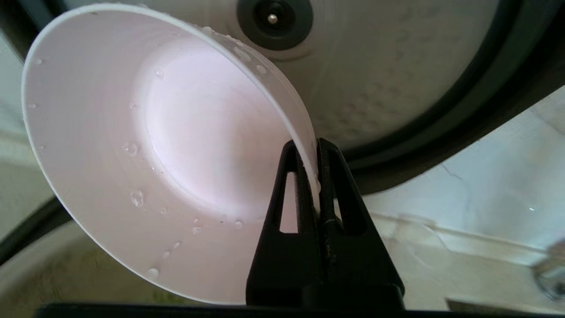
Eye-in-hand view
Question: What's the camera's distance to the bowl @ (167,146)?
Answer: Roughly 205 mm

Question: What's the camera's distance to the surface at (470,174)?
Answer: Roughly 428 mm

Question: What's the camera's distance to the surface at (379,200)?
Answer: Roughly 479 mm

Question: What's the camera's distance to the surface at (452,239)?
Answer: Roughly 504 mm

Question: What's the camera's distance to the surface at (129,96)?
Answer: Roughly 183 mm

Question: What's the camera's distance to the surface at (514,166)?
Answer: Roughly 412 mm

